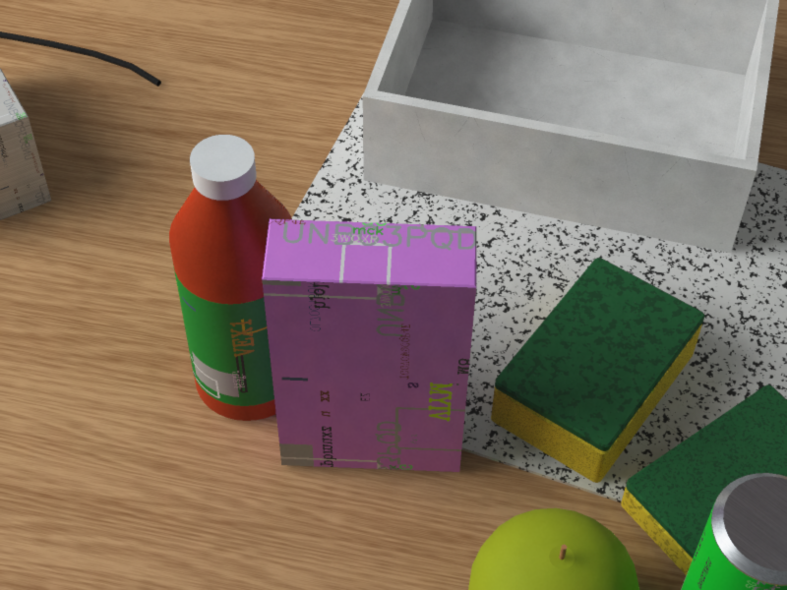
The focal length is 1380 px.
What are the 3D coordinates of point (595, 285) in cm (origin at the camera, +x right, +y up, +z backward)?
(11.4, 0.5, -77.8)

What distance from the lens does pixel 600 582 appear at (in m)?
0.633

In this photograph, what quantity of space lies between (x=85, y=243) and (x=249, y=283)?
0.213 meters

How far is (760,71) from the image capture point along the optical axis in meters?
0.837

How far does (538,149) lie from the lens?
818 millimetres

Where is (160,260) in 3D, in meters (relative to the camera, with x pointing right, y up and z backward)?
(-0.141, 0.021, -0.840)

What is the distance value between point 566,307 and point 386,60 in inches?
7.61

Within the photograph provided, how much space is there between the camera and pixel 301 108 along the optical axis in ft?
3.020

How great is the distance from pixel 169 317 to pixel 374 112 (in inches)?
6.77

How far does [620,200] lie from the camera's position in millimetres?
833

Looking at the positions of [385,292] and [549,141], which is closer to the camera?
[385,292]

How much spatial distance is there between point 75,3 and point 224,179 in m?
0.407

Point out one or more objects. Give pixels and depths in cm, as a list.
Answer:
- bin (584, 84): 93.0 cm
- bottle (226, 277): 66.8 cm

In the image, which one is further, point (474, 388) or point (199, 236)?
point (474, 388)

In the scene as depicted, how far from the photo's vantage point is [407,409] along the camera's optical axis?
0.701 m

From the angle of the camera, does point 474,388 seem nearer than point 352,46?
Yes

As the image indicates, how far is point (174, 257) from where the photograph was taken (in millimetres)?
678

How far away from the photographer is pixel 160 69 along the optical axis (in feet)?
3.092
